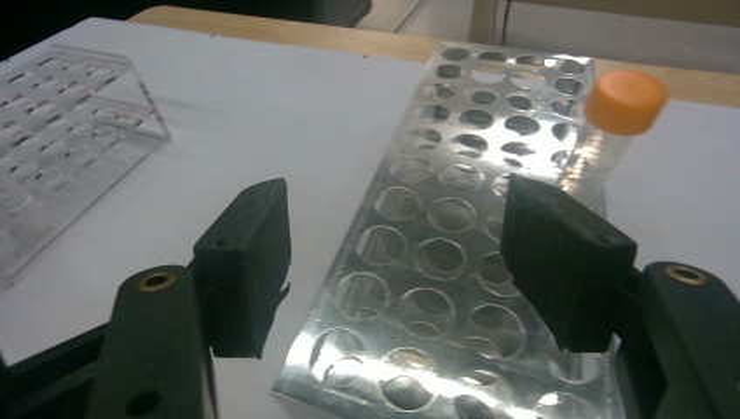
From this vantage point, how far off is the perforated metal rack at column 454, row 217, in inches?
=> About 6.3 inches from the camera.
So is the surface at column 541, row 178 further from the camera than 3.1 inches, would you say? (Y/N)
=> Y
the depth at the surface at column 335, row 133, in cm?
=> It's about 31.9 centimetres away.
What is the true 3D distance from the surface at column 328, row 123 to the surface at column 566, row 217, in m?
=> Straight line: 0.272 metres.
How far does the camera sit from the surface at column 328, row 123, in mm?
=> It's about 329 millimetres away.
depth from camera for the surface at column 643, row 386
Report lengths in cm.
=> Roughly 6.4 centimetres from the viewpoint.
